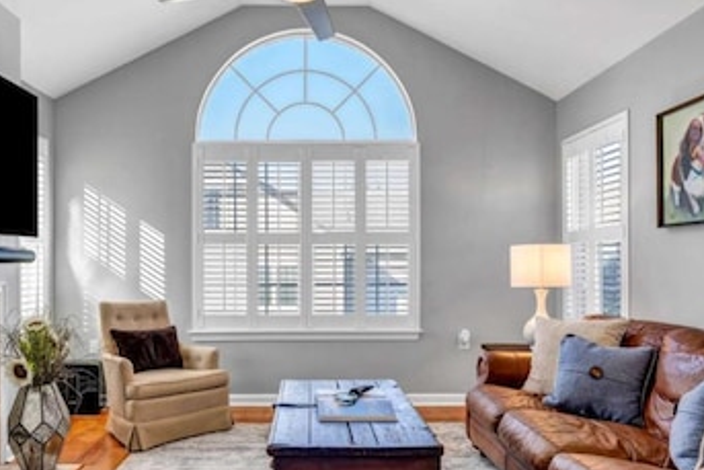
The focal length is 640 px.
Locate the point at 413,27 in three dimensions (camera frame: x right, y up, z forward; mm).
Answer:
(519, 1780, 5703)

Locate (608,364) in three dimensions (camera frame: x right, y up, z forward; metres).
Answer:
(1.35, -0.69, 3.43)

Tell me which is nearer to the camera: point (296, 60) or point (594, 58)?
point (594, 58)

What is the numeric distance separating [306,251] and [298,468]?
3288mm

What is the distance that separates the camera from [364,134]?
5.71 meters

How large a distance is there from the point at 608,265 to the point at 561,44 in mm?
1645

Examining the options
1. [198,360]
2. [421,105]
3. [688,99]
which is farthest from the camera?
[421,105]

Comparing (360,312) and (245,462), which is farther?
(360,312)

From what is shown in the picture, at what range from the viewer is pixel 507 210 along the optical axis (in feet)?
18.7

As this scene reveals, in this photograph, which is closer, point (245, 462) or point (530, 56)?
point (245, 462)

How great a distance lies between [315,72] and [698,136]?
316 centimetres

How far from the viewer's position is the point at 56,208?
17.8 feet

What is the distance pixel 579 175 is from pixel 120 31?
149 inches

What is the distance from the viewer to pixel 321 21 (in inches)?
128

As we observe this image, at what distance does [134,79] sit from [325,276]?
7.80 feet

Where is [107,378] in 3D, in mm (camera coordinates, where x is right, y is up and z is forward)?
(-1709, -1006, 4337)

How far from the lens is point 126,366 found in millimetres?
4263

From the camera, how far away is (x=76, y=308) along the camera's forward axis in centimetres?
540

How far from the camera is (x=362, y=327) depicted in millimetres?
5575

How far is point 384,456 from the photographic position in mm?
2404

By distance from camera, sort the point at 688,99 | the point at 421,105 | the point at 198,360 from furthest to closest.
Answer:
the point at 421,105 → the point at 198,360 → the point at 688,99

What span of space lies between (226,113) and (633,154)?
325cm

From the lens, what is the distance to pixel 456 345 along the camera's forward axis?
18.4ft
